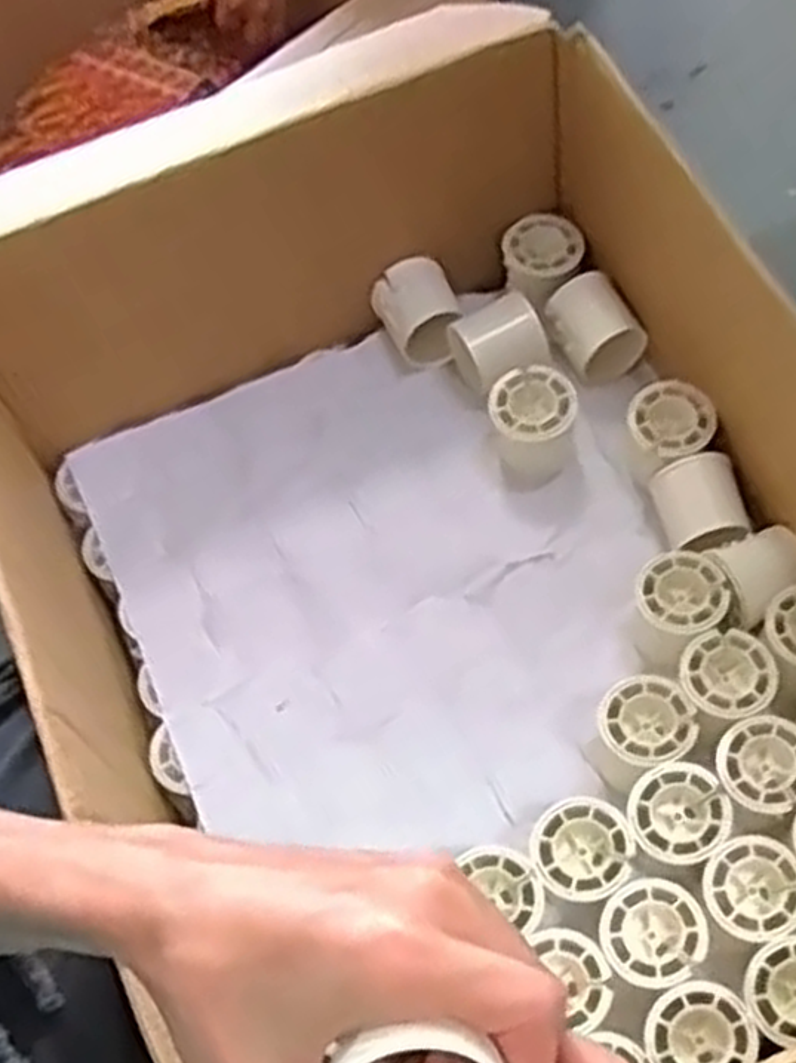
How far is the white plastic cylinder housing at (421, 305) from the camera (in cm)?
78.9
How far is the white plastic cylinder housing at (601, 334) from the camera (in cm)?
78.1
